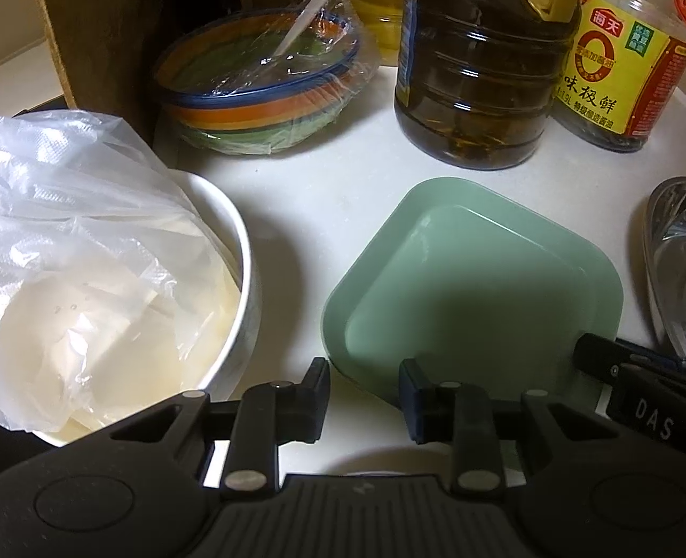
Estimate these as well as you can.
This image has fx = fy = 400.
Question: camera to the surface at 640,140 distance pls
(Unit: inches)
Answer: 10

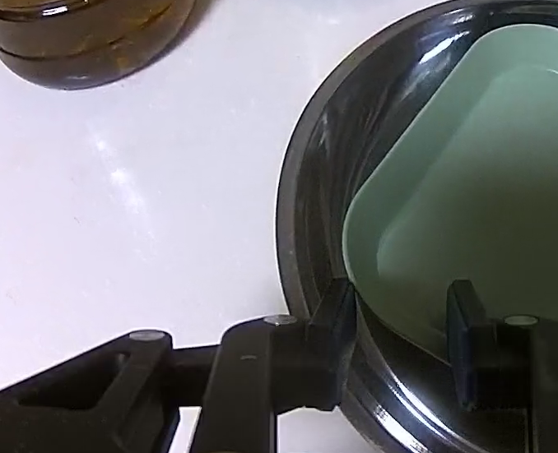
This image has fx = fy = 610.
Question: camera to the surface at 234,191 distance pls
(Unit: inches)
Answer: 10

